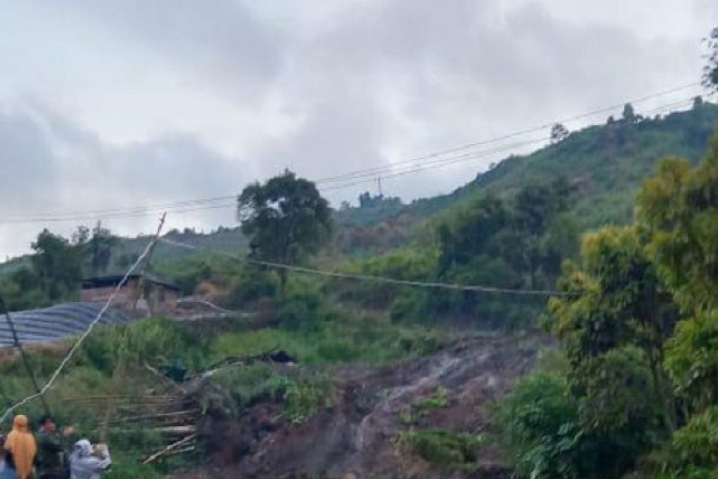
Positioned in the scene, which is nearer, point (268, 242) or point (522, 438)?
point (522, 438)

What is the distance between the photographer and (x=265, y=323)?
159 feet

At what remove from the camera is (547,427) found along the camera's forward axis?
23854mm

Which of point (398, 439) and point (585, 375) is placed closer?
point (585, 375)

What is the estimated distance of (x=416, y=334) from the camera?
45.9 metres

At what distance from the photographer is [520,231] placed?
4808 centimetres

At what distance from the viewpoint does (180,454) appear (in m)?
32.4

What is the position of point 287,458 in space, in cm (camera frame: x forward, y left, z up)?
(3262, 183, -559)

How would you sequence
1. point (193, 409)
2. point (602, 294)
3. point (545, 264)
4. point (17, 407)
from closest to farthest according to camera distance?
1. point (602, 294)
2. point (17, 407)
3. point (193, 409)
4. point (545, 264)

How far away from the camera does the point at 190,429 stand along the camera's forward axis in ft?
109

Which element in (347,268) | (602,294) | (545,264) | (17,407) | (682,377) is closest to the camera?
(682,377)

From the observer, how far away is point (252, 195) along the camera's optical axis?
49.7 meters

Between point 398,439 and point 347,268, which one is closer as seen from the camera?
point 398,439

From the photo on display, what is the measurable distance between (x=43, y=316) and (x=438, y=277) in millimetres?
16327

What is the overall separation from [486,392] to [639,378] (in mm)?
13281

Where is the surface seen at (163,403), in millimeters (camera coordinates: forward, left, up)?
(33569, 5130, -4285)

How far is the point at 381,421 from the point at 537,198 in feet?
53.9

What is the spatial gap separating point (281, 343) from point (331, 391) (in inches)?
393

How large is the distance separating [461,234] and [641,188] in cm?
3525

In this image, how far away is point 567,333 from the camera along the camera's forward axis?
22079mm

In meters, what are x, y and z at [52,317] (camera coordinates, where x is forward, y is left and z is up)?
(40.22, 9.61, -2.44)

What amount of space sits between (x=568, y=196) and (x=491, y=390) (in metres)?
15.7

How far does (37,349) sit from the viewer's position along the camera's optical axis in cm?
3580
